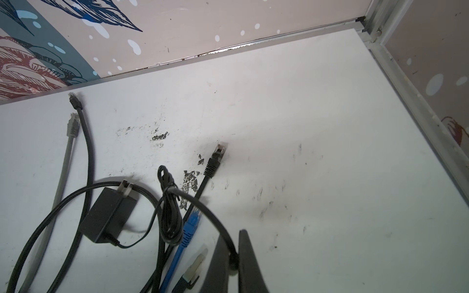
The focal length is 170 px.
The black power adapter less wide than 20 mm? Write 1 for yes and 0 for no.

0

